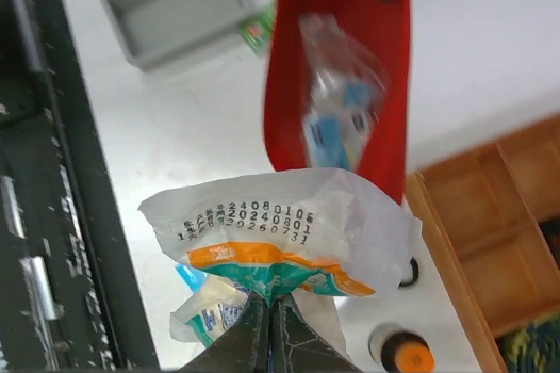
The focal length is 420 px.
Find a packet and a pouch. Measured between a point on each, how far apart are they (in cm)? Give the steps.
Packet: pixel (278, 231), depth ≈ 12.1 cm
Pouch: pixel (346, 102), depth ≈ 26.2 cm
Gap across the image ≈ 9.7 cm
Depth gap = 26.2 - 12.1 = 14.1 cm
Straight-line distance = √(gap across the image² + depth gap²) = √(9.7² + 14.1²) = 17.1 cm
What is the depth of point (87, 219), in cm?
45.9
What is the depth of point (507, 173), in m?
0.401
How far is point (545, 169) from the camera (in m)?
0.439
